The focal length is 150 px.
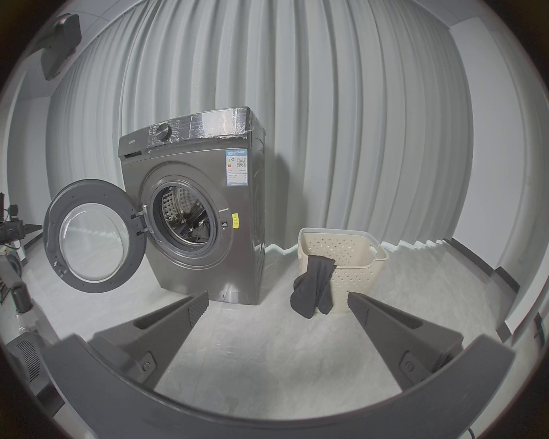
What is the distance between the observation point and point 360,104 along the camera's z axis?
73.5cm

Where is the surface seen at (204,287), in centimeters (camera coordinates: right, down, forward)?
(-35.0, 33.8, 65.2)

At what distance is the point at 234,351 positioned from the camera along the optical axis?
0.469 m

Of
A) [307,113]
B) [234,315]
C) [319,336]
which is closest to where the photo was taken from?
[319,336]

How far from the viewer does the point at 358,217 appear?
3.488 ft

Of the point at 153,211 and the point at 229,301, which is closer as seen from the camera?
the point at 153,211

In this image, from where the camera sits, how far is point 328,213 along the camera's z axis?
42.56 inches

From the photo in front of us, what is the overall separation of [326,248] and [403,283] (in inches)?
25.52

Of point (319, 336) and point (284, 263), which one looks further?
point (284, 263)

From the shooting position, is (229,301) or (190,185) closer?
(190,185)

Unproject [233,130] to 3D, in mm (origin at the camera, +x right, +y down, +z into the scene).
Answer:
(-119, -256, 380)

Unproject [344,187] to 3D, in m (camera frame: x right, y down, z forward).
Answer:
(0.487, -0.222, 0.977)

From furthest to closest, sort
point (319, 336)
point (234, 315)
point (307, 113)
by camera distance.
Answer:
point (307, 113) → point (234, 315) → point (319, 336)

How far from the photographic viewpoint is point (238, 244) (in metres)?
0.538

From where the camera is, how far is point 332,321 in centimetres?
60.5

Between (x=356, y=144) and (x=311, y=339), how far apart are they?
3.725ft

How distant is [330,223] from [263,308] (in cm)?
76.1

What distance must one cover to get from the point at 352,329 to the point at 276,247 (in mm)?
771

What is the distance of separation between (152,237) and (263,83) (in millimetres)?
1053

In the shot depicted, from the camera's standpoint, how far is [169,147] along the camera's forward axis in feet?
1.323

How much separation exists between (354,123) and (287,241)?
37.96 inches

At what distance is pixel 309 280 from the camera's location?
514mm

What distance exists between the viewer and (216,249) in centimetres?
56.2
